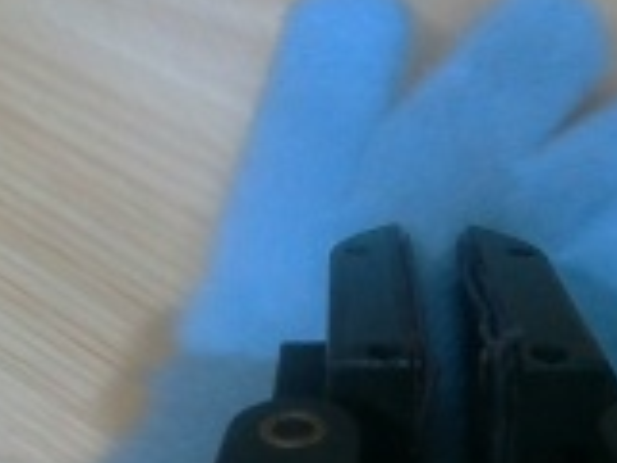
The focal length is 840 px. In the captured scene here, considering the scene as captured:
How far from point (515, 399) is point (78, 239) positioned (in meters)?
0.08

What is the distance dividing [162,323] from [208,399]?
0.04m

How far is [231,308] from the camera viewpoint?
0.10 metres

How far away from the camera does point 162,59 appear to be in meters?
0.14

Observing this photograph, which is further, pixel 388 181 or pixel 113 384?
pixel 113 384

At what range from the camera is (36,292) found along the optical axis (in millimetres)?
133

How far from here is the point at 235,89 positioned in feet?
0.46

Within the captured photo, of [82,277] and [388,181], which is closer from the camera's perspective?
[388,181]

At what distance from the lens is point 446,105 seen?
104mm

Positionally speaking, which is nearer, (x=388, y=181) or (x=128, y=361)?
(x=388, y=181)

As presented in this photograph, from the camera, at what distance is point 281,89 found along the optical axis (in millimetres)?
118

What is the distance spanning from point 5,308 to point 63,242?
1.3cm

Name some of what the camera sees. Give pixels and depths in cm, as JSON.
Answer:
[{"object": "light blue glove", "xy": [496, 166], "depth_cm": 9.9}]

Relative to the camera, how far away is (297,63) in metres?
0.12

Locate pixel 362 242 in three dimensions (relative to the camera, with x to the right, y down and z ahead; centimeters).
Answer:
(0.6, 0.1, 9.7)

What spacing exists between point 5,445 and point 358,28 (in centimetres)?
8.0

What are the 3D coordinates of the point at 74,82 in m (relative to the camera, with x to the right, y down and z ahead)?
(-0.039, -0.025, 0.144)

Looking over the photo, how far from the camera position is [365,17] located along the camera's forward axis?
0.379 feet
